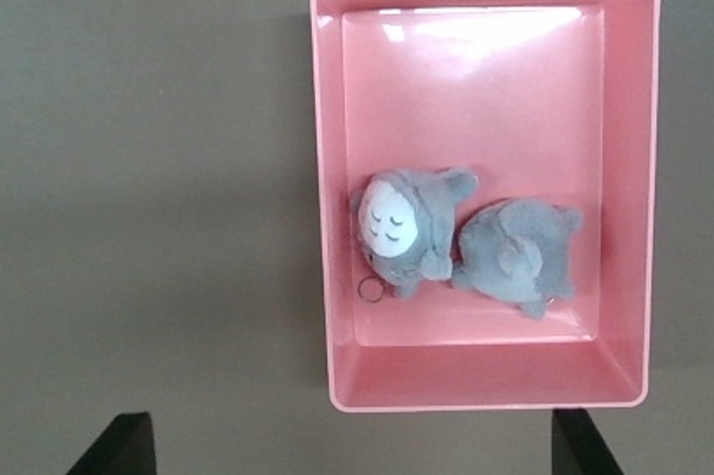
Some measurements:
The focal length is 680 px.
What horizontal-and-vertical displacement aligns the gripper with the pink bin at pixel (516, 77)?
Roughly 11.5 cm right and 9.6 cm up.

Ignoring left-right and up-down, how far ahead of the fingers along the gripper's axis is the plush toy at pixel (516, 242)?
Around 34.7 cm to go.

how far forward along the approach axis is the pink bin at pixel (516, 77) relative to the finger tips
It's 41.8 cm.

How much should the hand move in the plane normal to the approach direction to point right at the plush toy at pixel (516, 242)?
Go 10.4 cm right and 3.1 cm down.

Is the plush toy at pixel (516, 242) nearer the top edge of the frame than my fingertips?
Yes.

